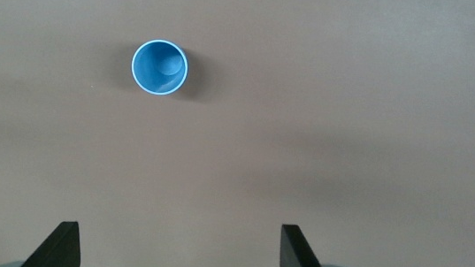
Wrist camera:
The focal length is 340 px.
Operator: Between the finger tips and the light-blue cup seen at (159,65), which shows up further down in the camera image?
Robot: In the camera image, the finger tips appear further down.
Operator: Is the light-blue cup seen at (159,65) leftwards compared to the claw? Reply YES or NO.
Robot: YES
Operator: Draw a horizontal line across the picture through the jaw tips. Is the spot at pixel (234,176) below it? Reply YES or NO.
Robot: NO.
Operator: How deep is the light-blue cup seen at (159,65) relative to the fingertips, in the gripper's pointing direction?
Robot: About 43.3 cm along the axis.
